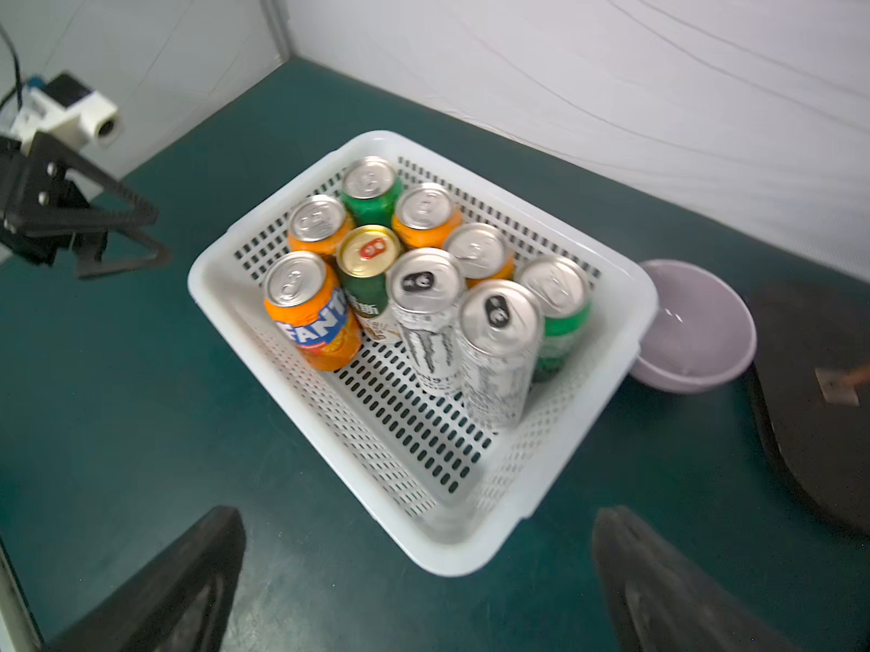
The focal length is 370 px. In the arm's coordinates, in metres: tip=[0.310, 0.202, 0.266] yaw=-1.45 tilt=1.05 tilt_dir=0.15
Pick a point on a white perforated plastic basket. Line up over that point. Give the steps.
White perforated plastic basket: pixel (449, 481)
Where the gripper would land: (422, 561)
Gap right in the picture ≈ 0.024 m
Gap up in the picture ≈ 0.062 m
Picture right, in the arm's axes = (cos(yaw), sin(yaw)) = (cos(-1.45), sin(-1.45)) = (0.121, -0.993)
Picture up, in the arm's axes = (-sin(yaw), cos(yaw)) = (0.993, 0.121)
Move = gap right × picture right + gap up × picture up = 0.024 × (0.121, -0.993) + 0.062 × (0.993, 0.121) = (0.064, -0.016) m
Target = tip + move = (0.310, 0.202) + (0.064, -0.016) = (0.374, 0.186) m
Distance to move = √(0.064² + (-0.016)²) = 0.066 m
Lined up before the move (within 0.02 m)? 0.066 ≥ 0.02, so no
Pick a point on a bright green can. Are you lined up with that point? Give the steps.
Bright green can: pixel (373, 185)
Where the gripper would land: (422, 561)
Gap right in the picture ≈ -0.046 m
Gap up in the picture ≈ 0.296 m
Picture right, in the arm's axes = (cos(yaw), sin(yaw)) = (cos(-1.45), sin(-1.45)) = (0.121, -0.993)
Picture up, in the arm's axes = (-sin(yaw), cos(yaw)) = (0.993, 0.121)
Move = gap right × picture right + gap up × picture up = -0.046 × (0.121, -0.993) + 0.296 × (0.993, 0.121) = (0.288, 0.081) m
Target = tip + move = (0.310, 0.202) + (0.288, 0.081) = (0.598, 0.283) m
Distance to move = √(0.288² + 0.081²) = 0.299 m
Lined up (within 0.02 m)? 0.299 ≥ 0.02, so no
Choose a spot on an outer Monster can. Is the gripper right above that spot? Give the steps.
Outer Monster can: pixel (427, 285)
Where the gripper would land: (422, 561)
Gap right in the picture ≈ 0.006 m
Gap up in the picture ≈ 0.157 m
Picture right, in the arm's axes = (cos(yaw), sin(yaw)) = (cos(-1.45), sin(-1.45)) = (0.121, -0.993)
Picture up, in the arm's axes = (-sin(yaw), cos(yaw)) = (0.993, 0.121)
Move = gap right × picture right + gap up × picture up = 0.006 × (0.121, -0.993) + 0.157 × (0.993, 0.121) = (0.157, 0.013) m
Target = tip + move = (0.310, 0.202) + (0.157, 0.013) = (0.467, 0.215) m
Distance to move = √(0.157² + 0.013²) = 0.158 m
Lined up (within 0.02 m)? 0.158 ≥ 0.02, so no
